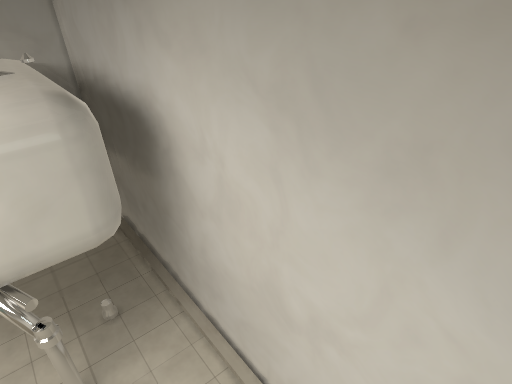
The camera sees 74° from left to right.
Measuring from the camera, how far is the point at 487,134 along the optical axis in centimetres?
63.9

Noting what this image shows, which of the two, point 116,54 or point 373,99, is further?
point 116,54

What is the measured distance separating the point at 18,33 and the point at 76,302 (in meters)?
2.279

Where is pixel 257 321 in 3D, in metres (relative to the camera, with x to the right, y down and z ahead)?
(0.008, 0.690, 1.819)

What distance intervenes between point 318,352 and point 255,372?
880mm

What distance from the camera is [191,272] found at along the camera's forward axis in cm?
246.1

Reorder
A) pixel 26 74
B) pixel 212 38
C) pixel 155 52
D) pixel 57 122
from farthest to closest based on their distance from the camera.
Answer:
pixel 26 74 > pixel 155 52 > pixel 57 122 > pixel 212 38

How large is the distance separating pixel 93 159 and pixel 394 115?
4.694ft

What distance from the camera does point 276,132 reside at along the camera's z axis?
1.133m

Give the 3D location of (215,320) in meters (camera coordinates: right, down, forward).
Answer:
(-0.286, 0.907, 2.409)

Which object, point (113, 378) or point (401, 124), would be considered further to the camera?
point (113, 378)

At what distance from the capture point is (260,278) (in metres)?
1.609

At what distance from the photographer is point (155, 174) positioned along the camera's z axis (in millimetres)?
2323

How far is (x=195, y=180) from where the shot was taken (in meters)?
1.814

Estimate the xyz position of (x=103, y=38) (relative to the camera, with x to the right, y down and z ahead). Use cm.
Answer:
(-97.7, -98.4, 218.8)

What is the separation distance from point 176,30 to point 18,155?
2.797ft

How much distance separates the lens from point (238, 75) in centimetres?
118.8

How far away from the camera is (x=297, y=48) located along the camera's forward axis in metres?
0.933

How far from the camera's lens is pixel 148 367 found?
223.4 centimetres

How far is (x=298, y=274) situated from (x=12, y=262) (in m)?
1.327

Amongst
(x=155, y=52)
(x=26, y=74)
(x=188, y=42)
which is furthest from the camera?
(x=26, y=74)

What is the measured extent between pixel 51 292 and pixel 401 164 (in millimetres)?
3059
